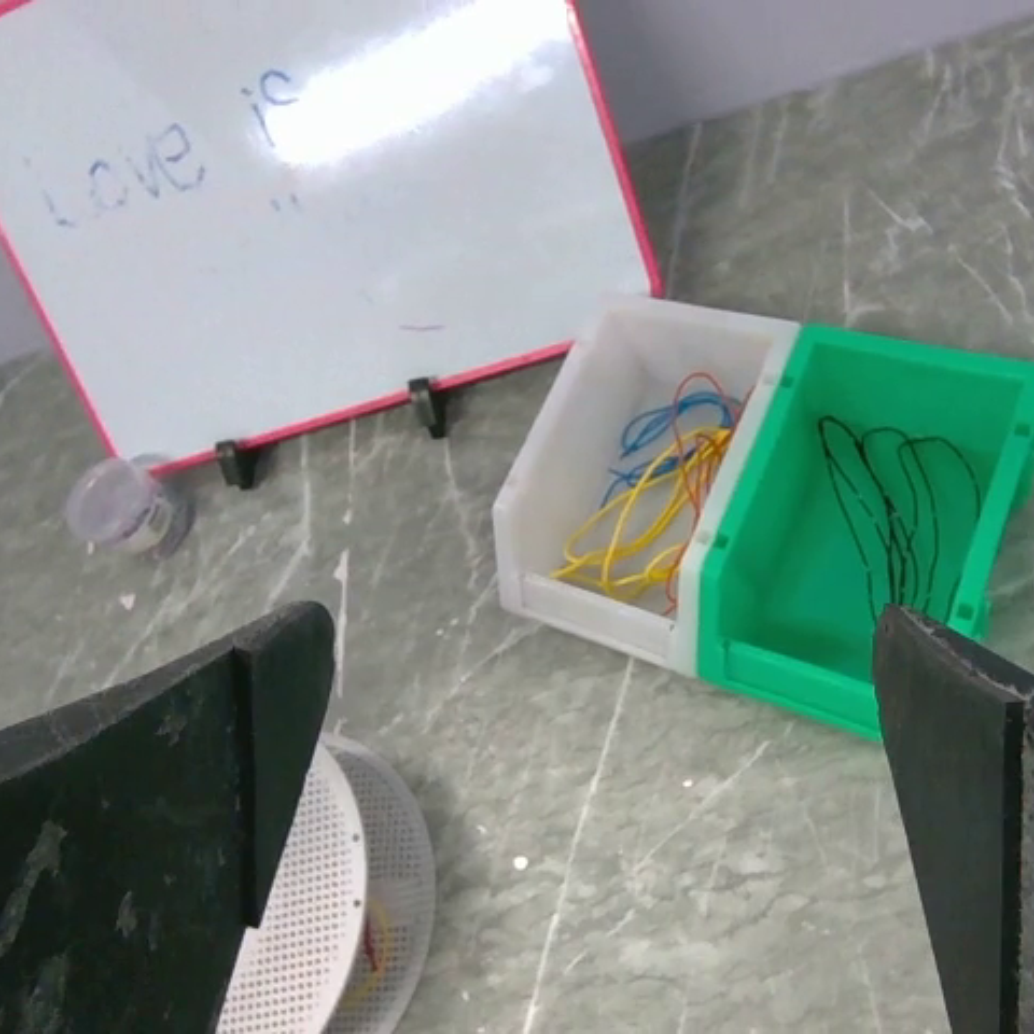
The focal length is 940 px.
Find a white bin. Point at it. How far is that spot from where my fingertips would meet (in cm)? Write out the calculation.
Where the fingertips would meet: at (599, 630), depth: about 14.9 cm
White bin: at (541, 487), depth: about 50.6 cm
Forward = object depth - fingertip depth = 50.6 - 14.9 = 35.7 cm
Right of the fingertips: about -4.5 cm
Down from the fingertips: about -3.2 cm
Straight-line distance = sqrt(forward^2 + right^2 + down^2) = sqrt(35.7^2 + (-4.5)^2 + (-3.2)^2) = 36.1 cm
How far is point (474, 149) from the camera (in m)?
0.549
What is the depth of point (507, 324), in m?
0.586
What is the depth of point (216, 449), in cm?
63.9
